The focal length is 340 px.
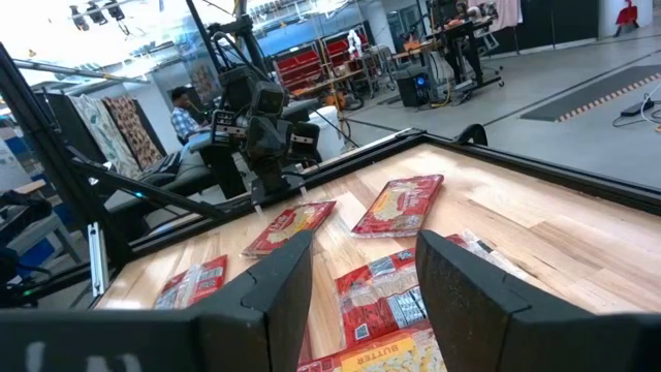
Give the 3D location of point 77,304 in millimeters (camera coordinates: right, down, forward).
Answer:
(-477, 218, 619)

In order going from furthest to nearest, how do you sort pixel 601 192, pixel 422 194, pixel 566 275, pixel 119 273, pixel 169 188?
pixel 169 188 > pixel 119 273 > pixel 422 194 > pixel 601 192 > pixel 566 275

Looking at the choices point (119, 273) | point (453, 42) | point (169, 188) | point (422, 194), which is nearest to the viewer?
point (422, 194)

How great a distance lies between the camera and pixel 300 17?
4.371 meters

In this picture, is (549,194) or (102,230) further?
(102,230)

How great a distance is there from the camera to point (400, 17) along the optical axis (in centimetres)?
462.5

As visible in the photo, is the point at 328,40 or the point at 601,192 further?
the point at 328,40

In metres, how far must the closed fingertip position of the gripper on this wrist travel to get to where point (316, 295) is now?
0.284

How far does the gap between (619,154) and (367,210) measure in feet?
6.954

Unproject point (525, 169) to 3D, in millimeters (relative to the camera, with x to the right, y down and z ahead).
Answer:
(274, -25, 472)

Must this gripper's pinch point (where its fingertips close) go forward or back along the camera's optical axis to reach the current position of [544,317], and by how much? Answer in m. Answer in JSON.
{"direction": "back", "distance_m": 0.054}

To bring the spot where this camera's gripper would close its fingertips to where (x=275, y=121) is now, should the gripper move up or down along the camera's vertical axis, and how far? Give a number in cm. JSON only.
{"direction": "up", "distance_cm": 13.6}

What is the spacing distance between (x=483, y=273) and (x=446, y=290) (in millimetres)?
12

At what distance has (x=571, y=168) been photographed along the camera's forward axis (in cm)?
42.8

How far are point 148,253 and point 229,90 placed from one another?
0.378 m

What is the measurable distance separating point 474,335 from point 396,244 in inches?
13.75

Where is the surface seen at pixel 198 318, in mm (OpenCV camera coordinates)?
(-14, 14, 35)

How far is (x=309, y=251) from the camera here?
92mm

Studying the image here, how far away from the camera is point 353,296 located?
1.141ft

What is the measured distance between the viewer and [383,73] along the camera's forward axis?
15.876 feet

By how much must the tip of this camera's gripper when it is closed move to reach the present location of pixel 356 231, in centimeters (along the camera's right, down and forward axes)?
(2.4, 4.4, 36.4)

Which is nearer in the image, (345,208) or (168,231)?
(345,208)

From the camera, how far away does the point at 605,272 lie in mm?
269

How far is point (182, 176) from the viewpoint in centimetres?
128.9

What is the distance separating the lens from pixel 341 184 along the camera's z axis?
0.677 meters

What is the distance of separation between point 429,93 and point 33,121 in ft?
14.031

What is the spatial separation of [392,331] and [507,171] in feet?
1.077
